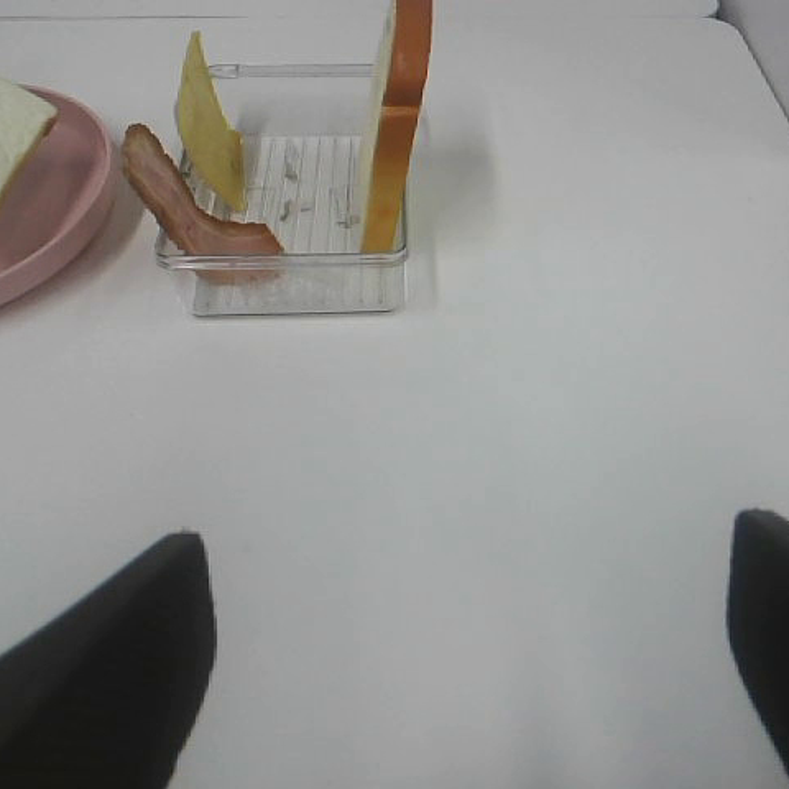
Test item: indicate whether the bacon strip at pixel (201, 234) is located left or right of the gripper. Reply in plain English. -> Horizontally, the bacon strip at pixel (201, 234) is offset from the gripper to the left.
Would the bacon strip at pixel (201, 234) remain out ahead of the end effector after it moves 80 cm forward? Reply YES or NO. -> NO
